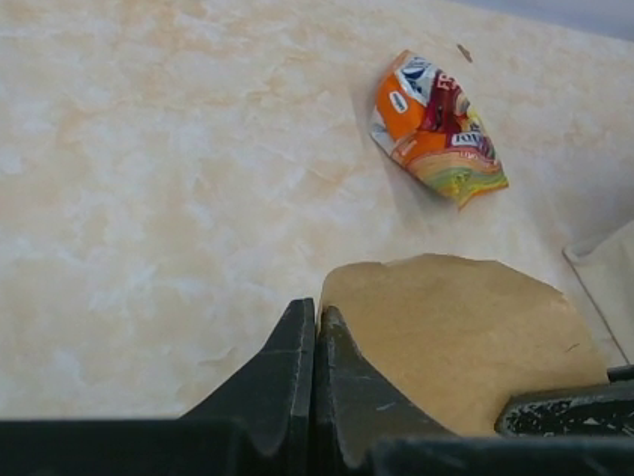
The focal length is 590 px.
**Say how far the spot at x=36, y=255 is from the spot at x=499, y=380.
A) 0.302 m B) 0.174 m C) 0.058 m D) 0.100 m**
A

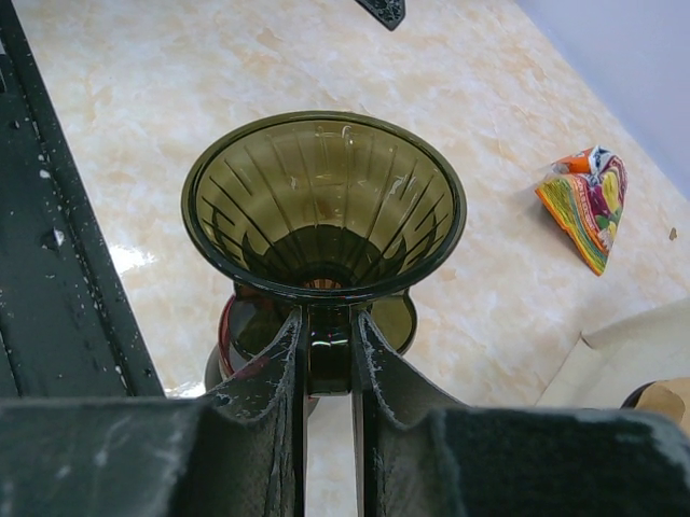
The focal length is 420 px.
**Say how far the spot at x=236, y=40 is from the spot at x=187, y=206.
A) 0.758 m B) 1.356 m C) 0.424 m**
C

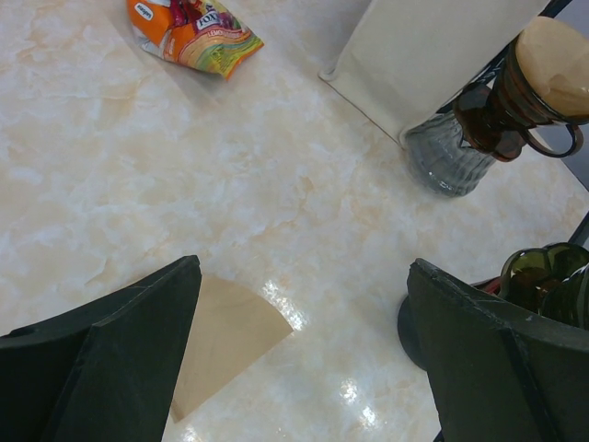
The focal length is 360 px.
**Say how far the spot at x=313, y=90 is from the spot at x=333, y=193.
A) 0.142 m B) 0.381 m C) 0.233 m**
A

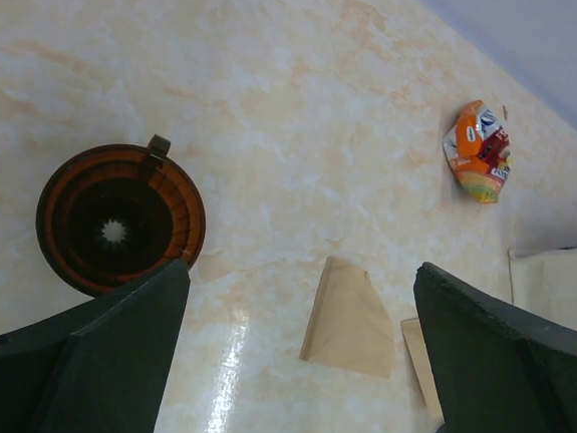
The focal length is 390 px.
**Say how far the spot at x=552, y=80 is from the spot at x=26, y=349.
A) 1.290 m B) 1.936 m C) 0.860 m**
C

